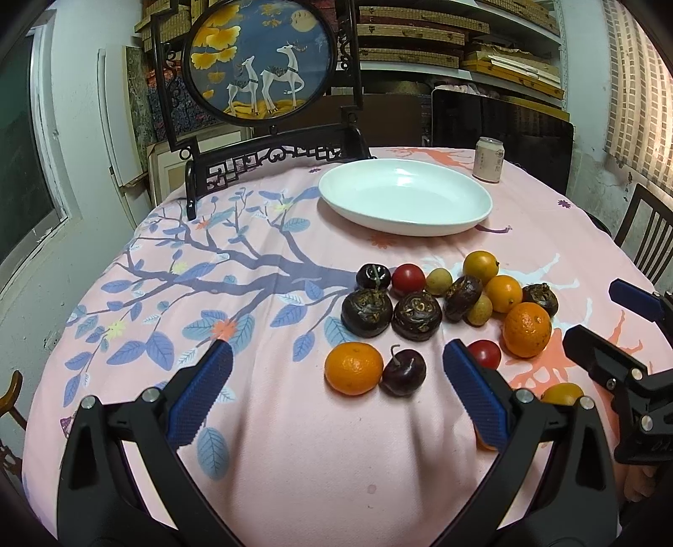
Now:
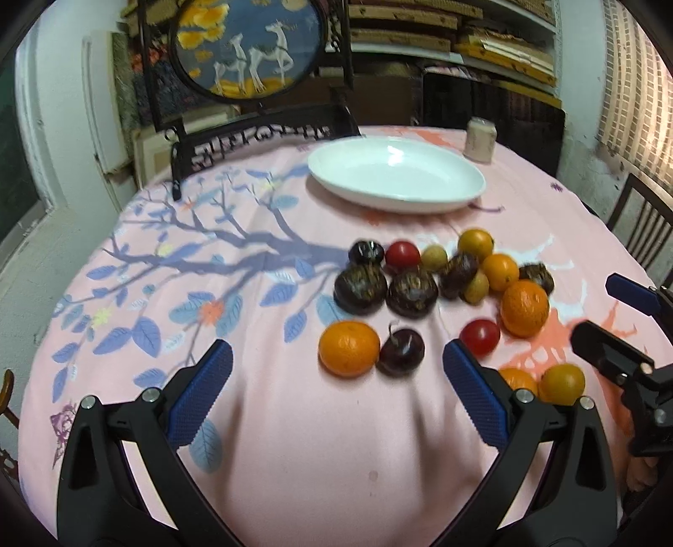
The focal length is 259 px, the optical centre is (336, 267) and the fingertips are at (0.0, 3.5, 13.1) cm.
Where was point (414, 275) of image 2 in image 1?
[419, 298]
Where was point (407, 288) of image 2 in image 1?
[411, 311]
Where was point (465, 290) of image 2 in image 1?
[468, 313]
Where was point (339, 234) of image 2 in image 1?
[347, 257]
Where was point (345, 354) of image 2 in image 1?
[349, 375]
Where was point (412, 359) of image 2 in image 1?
[414, 380]
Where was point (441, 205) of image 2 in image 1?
[448, 228]
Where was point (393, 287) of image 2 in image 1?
[398, 310]
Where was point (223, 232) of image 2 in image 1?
[236, 252]
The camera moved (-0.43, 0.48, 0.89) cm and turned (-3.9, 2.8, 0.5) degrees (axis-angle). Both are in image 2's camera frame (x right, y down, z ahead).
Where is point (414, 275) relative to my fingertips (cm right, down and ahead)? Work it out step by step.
Same point in image 1: (419, 298)
Lens distortion: too large to triangulate
Estimated depth ≈ 19.4 cm
Right of the camera ≈ 6.0 cm
Down from the camera ≈ 0.7 cm
Offset = (right, down, depth) - fingertips = (6.0, 0.7, 19.4) - (0.0, 3.5, 13.1) = (6.0, -2.8, 6.3) cm
Between the fingers? no
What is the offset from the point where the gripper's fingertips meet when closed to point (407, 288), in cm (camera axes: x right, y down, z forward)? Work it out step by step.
Same point in image 1: (411, 311)
Lens distortion: too large to triangulate
Estimated depth ≈ 18.7 cm
Right of the camera ≈ 5.3 cm
Down from the camera ≈ 1.6 cm
Offset = (right, down, depth) - fingertips = (5.3, 1.6, 18.7) - (0.0, 3.5, 13.1) = (5.3, -1.9, 5.6) cm
Between the fingers? no
